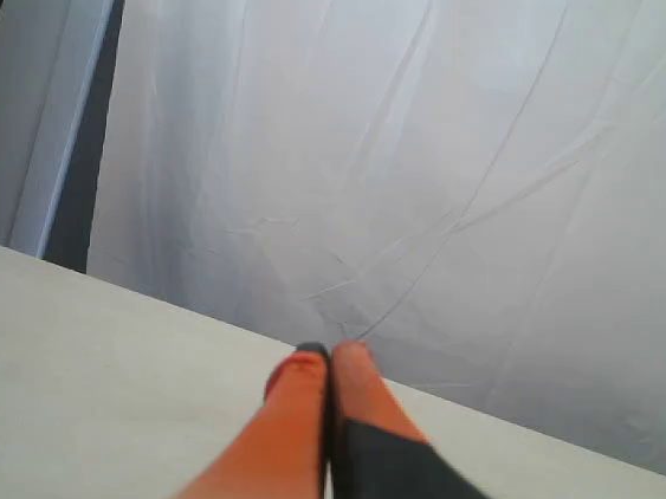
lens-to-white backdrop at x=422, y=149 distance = 28.6 inches.
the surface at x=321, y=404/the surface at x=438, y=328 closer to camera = The surface at x=321, y=404.
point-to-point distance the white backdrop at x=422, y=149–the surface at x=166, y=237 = 14.5 inches.
